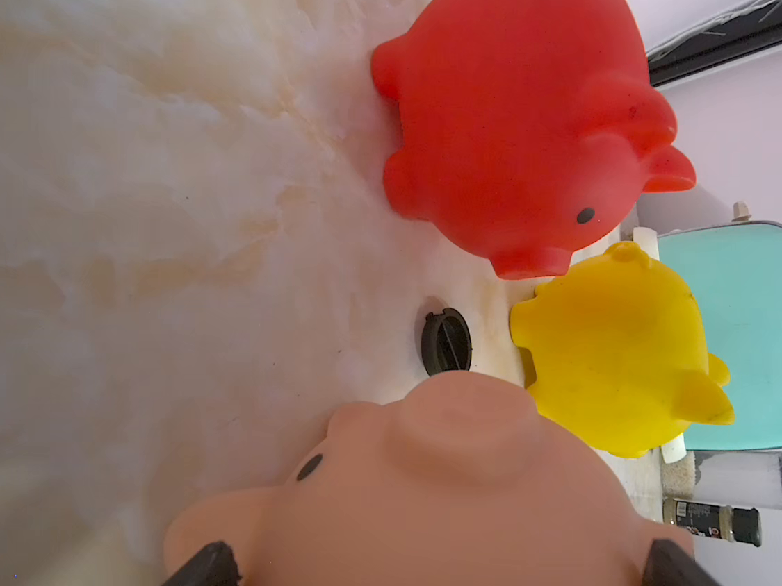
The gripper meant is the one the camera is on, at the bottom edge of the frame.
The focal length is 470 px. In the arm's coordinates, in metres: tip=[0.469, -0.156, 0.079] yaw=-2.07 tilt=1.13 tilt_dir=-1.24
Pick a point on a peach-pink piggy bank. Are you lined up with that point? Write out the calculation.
Peach-pink piggy bank: pixel (447, 458)
Going straight down, the gripper lands at: (433, 570)
Offset right in the image ≈ -0.002 m
Offset up in the image ≈ 0.021 m
Image right, in the arm's axes = (cos(yaw), sin(yaw)) = (cos(-2.07), sin(-2.07)) = (-0.479, -0.878)
Image up, in the arm's axes = (-sin(yaw), cos(yaw)) = (0.878, -0.479)
Move = offset right · image right + offset up · image up = -0.002 · (-0.479, -0.878) + 0.021 · (0.878, -0.479) = (0.019, -0.008) m
Target = tip + move = (0.469, -0.156) + (0.019, -0.008) = (0.488, -0.164) m
Length of the move = √(0.019² + (-0.008)²) = 0.021 m
Lined up (within 0.02 m)? 0.021 ≥ 0.02, so no
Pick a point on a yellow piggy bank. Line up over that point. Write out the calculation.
Yellow piggy bank: pixel (614, 354)
Going straight down, the gripper lands at: (433, 570)
Offset right in the image ≈ 0.181 m
Offset up in the image ≈ 0.067 m
Image right, in the arm's axes = (cos(yaw), sin(yaw)) = (cos(-2.07), sin(-2.07)) = (-0.479, -0.878)
Image up, in the arm's axes = (-sin(yaw), cos(yaw)) = (0.878, -0.479)
Move = offset right · image right + offset up · image up = 0.181 · (-0.479, -0.878) + 0.067 · (0.878, -0.479) = (-0.028, -0.191) m
Target = tip + move = (0.469, -0.156) + (-0.028, -0.191) = (0.441, -0.347) m
Length of the move = √((-0.028)² + (-0.191)²) = 0.193 m
Lined up already (within 0.02 m)? 0.193 ≥ 0.02, so no
